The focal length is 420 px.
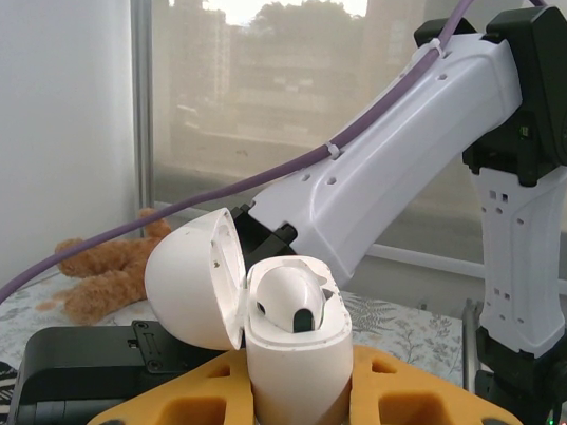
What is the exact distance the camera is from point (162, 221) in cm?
76.0

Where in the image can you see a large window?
(277, 60)

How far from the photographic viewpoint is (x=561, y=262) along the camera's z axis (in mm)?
739

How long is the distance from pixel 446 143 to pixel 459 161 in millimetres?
577

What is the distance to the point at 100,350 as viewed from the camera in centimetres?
20.4

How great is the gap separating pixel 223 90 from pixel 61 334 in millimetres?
772

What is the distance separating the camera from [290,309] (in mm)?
73

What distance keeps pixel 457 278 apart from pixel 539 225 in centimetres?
51.8

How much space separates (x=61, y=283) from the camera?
2.433 feet

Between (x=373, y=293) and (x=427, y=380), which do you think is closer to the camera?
(x=427, y=380)

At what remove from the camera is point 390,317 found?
0.704 metres

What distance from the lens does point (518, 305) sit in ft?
1.222

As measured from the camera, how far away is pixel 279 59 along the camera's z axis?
84.3 centimetres

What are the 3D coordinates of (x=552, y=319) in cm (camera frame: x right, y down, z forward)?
(25.5, 10.1, 38.3)

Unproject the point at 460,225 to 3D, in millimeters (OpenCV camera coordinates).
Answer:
(345, 25, 797)

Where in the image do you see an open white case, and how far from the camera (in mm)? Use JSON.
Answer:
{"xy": [296, 377], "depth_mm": 70}

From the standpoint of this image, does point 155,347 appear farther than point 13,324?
No

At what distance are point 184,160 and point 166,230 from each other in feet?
0.938

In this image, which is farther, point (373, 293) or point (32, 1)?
point (373, 293)
